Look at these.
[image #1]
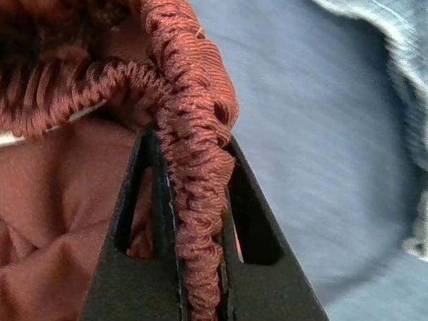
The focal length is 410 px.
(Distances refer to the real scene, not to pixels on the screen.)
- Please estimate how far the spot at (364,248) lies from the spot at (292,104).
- approx. 4.1 inches
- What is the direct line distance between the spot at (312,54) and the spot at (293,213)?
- approx. 3.8 inches
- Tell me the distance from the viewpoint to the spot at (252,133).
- approx. 9.6 inches
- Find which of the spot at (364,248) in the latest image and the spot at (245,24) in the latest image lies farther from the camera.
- the spot at (364,248) in the latest image
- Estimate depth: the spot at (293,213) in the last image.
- approx. 10.2 inches
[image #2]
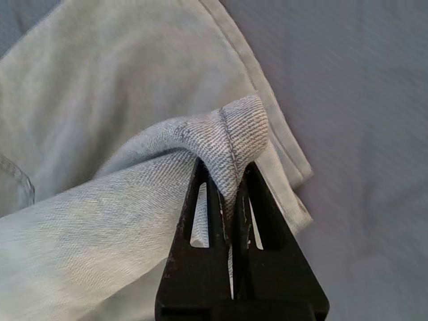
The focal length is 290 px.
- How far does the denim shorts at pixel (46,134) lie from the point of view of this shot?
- approx. 10.7 inches
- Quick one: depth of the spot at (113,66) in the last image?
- approx. 10.8 inches
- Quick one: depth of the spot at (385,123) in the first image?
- approx. 10.9 inches
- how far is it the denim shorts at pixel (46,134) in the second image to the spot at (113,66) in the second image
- approx. 3.7 inches
